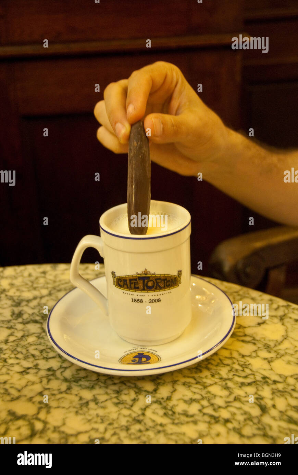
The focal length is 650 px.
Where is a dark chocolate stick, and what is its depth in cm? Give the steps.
Pixel: (138, 178)
Edge pixels: (137, 233), (139, 120)
Size in pixels = sqrt((139 - 137)^2 + (233 - 120)^2) = 113 px
True size ≈ 9.2 cm
Distance = focal length * true size / size in pixels = 650 * 9.2 / 113 = 52.9 cm
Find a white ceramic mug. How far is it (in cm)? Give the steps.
Pixel: (141, 277)
Edge pixels: (126, 204), (153, 344)
Size in pixels = sqrt((153 - 126)^2 + (344 - 204)^2) = 143 px
True size ≈ 11.2 cm
Distance = focal length * true size / size in pixels = 650 * 11.2 / 143 = 50.9 cm
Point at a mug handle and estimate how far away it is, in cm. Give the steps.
Pixel: (77, 276)
Edge pixels: (84, 236), (104, 314)
Size in pixels = sqrt((104 - 84)^2 + (314 - 236)^2) = 81 px
True size ≈ 6.8 cm
Distance = focal length * true size / size in pixels = 650 * 6.8 / 81 = 54.6 cm
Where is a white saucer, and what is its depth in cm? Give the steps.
Pixel: (105, 344)
Edge pixels: (49, 338), (234, 327)
Size in pixels = sqrt((234 - 49)^2 + (338 - 327)^2) = 185 px
True size ≈ 15.1 cm
Distance = focal length * true size / size in pixels = 650 * 15.1 / 185 = 53.1 cm
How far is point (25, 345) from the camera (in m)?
0.54
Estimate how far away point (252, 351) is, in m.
0.53
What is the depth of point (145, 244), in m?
0.49
